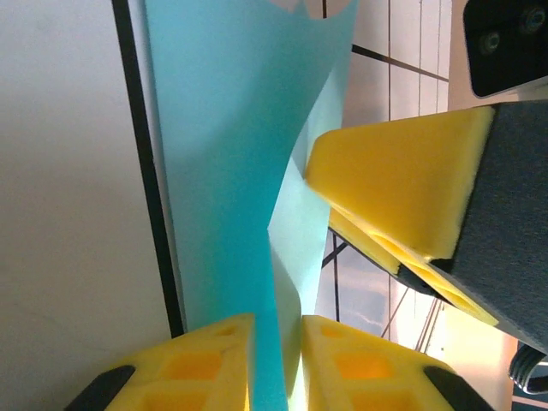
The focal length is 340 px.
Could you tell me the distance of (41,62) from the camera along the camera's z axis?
58 millimetres

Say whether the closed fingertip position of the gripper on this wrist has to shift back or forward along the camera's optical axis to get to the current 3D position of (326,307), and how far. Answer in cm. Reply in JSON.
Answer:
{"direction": "forward", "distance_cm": 7.4}

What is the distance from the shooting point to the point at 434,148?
2.77 inches

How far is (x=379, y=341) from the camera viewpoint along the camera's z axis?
0.246 ft

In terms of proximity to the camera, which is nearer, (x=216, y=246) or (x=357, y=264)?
(x=216, y=246)

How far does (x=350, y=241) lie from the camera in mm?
140

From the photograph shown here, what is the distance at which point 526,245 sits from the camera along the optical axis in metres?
0.068

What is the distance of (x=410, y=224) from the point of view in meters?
0.072

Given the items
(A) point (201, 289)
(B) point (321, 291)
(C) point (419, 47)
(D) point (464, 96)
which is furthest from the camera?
(D) point (464, 96)

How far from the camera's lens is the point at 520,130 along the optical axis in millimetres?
66

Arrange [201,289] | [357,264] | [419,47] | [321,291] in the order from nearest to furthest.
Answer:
[201,289] < [321,291] < [357,264] < [419,47]

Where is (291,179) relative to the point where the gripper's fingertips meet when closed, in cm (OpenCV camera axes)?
(0.4, -4.2, 0.1)

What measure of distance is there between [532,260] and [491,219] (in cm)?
1.2

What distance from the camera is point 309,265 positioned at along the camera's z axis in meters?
0.104

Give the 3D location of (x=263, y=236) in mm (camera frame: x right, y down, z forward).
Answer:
(-3, 10, 117)

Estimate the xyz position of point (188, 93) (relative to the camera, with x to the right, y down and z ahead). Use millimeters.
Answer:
(-21, -29, 86)

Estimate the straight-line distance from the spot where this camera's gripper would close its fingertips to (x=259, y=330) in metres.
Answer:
0.027

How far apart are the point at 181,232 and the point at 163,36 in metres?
0.047

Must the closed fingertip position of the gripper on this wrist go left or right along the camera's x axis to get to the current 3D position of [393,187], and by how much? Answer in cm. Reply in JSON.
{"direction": "right", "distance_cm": 2.5}

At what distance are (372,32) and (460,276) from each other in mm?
172

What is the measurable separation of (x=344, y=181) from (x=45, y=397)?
7.6 cm

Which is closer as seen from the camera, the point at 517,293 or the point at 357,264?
the point at 517,293

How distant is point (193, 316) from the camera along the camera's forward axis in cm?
9.2

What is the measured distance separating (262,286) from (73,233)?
6.8 centimetres

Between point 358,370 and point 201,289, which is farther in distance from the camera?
point 201,289

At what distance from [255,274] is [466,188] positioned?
7.1 centimetres

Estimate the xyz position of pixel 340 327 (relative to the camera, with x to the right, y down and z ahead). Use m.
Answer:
(0.016, 0.029, 0.081)
